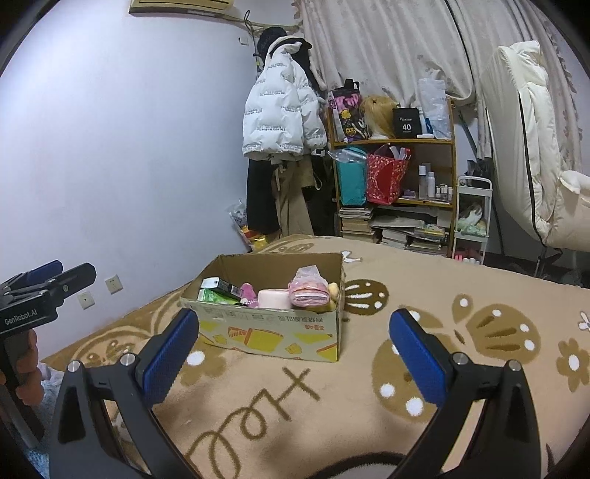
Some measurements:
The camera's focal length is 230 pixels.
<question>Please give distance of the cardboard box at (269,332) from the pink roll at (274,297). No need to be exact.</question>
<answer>Straight line: 5 cm.</answer>
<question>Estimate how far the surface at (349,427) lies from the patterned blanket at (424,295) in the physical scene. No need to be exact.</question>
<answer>Somewhere around 30 cm.</answer>
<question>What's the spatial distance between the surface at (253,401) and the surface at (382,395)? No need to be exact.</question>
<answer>Roughly 17 cm in a straight line.</answer>
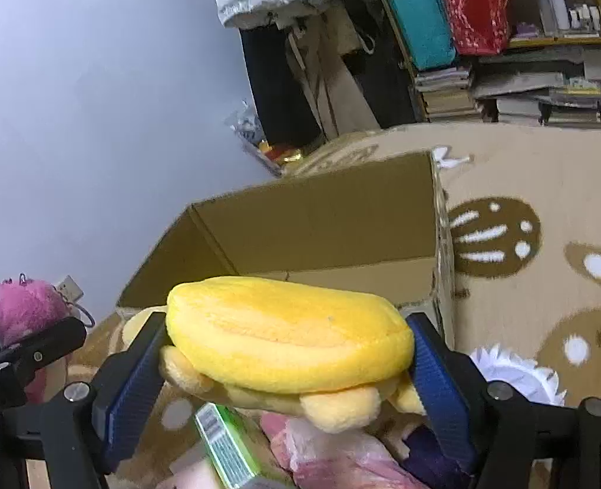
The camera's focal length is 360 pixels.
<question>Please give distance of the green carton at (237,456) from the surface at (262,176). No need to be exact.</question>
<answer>Straight line: 135 cm.</answer>
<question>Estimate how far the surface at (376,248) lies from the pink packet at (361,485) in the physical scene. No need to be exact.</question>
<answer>Somewhere around 22 cm.</answer>
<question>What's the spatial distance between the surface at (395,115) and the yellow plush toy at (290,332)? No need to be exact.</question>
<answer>Roughly 125 cm in a straight line.</answer>
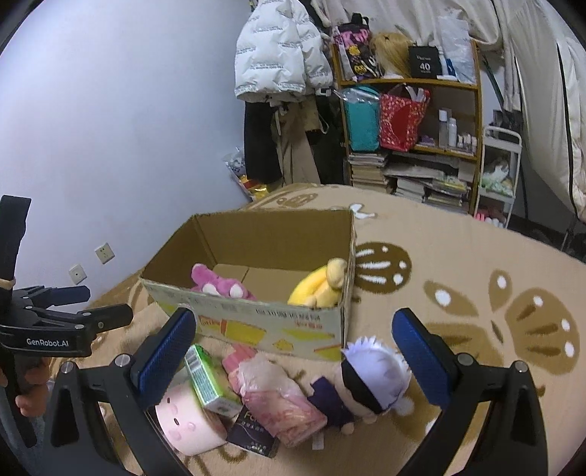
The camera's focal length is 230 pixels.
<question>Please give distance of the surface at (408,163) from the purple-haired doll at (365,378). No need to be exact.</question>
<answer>Straight line: 113 cm.</answer>
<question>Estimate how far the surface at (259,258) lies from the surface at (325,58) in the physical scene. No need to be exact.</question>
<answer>Somewhere around 100 cm.</answer>
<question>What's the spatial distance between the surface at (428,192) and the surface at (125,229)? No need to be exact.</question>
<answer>Roughly 156 cm in a straight line.</answer>
